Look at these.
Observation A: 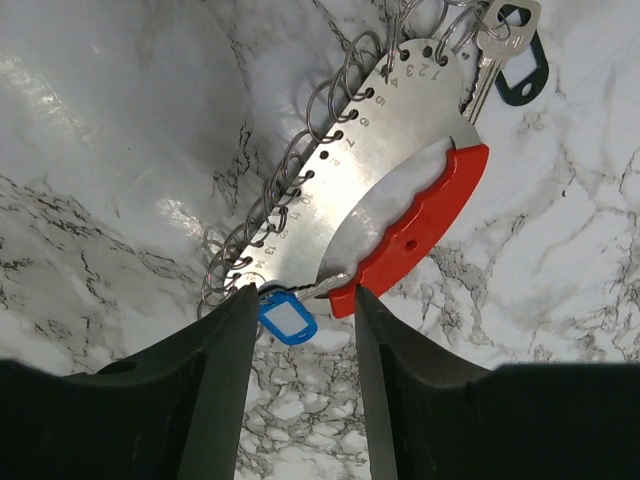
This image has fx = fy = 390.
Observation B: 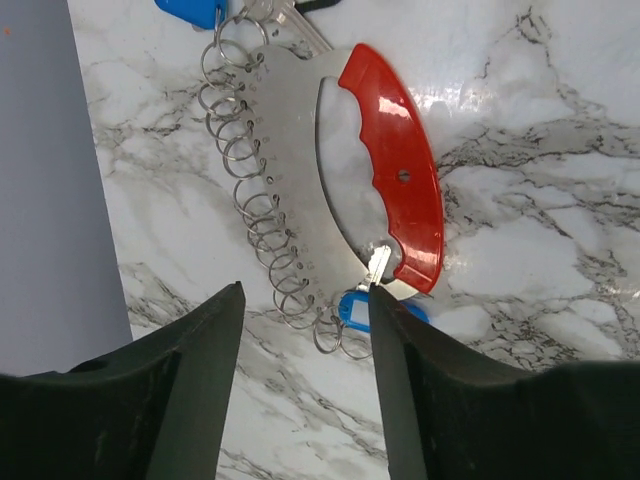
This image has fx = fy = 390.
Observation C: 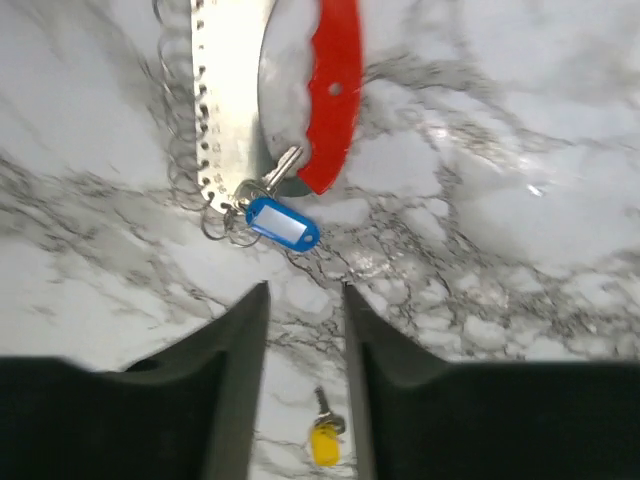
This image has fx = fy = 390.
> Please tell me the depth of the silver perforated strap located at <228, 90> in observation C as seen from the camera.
Somewhere near 208 millimeters.
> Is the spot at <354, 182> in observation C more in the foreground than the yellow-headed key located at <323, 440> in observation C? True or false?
True
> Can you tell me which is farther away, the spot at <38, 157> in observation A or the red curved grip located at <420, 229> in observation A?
The farther one is the red curved grip located at <420, 229> in observation A.
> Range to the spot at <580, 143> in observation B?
Close to 148 millimeters.
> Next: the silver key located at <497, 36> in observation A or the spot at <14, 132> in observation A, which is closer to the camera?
The spot at <14, 132> in observation A, by the look of it.
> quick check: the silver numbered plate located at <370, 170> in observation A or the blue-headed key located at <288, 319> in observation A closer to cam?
The silver numbered plate is nearer.
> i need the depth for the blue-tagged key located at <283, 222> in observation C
Depth: 239 millimeters.
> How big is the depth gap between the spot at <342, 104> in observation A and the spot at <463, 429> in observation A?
It's 113 millimeters deeper.
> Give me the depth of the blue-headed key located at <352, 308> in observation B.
It's about 211 millimeters away.
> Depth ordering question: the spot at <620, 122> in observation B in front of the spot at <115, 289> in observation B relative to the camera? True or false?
True
